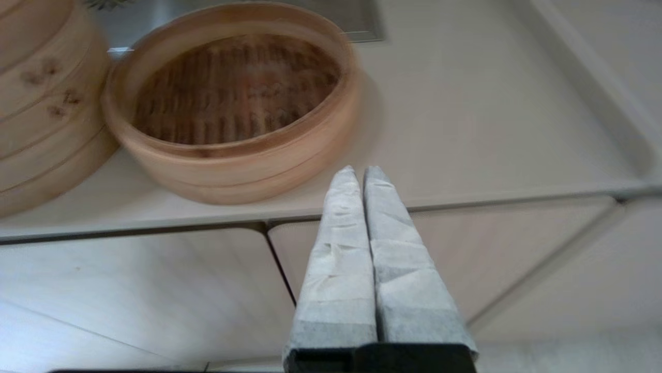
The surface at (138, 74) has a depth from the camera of 41.1 cm.
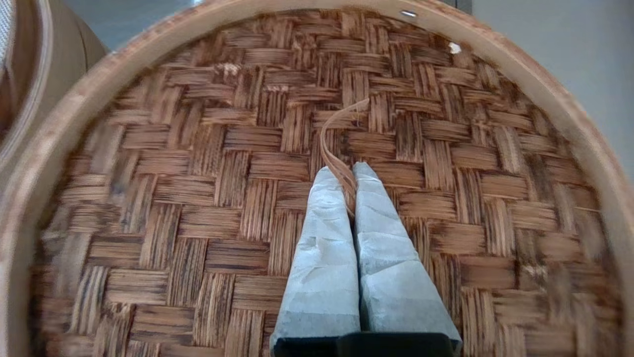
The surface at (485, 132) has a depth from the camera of 16.5 cm.
